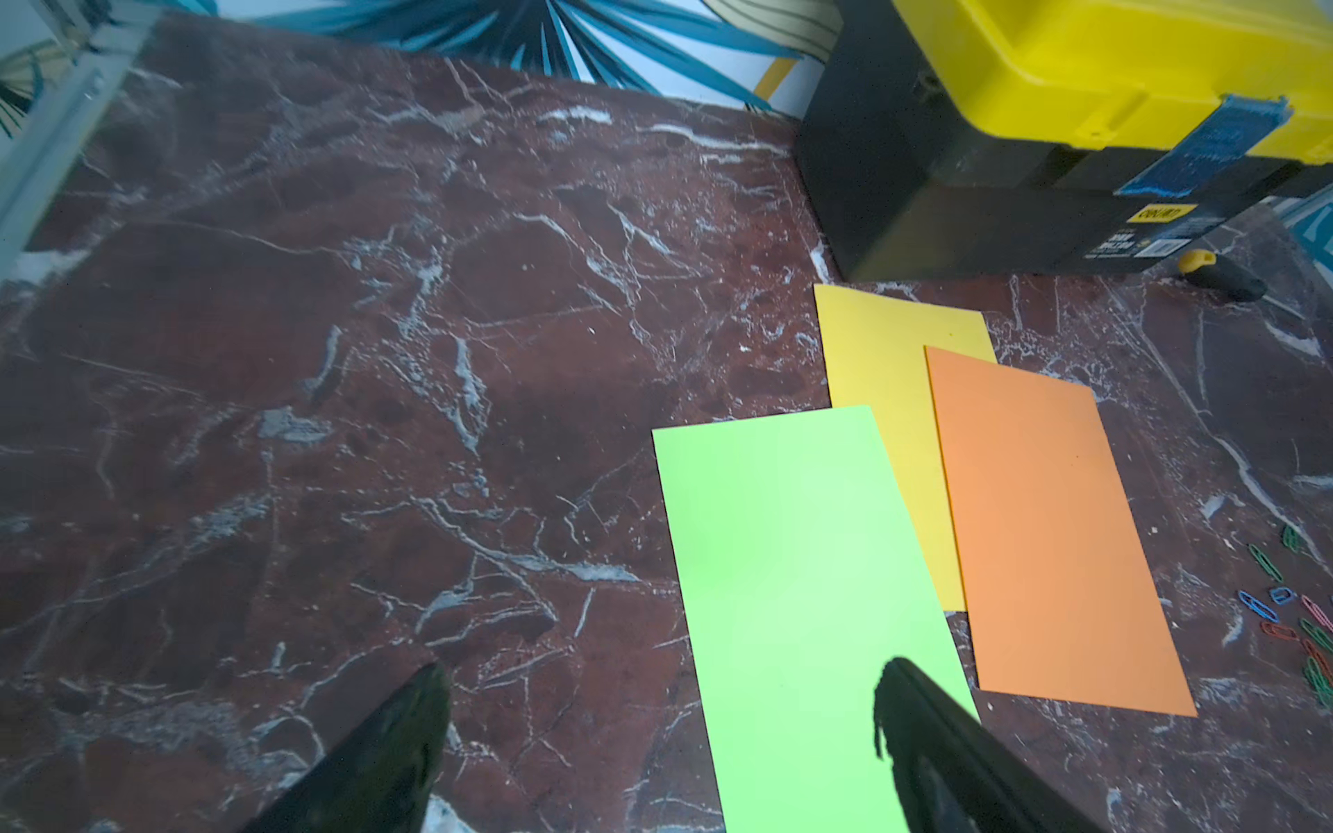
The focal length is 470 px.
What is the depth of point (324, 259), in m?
0.27
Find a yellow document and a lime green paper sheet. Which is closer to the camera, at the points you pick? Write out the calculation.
Yellow document: at (877, 334), depth ≈ 34.0 cm
Lime green paper sheet: at (807, 591), depth ≈ 25.6 cm
Comparison: 25.6 < 34.0
Answer: lime green paper sheet
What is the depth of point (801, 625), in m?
0.25
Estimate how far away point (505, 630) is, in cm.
21.8
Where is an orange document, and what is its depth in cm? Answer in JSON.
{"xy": [1071, 634], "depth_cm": 27.9}
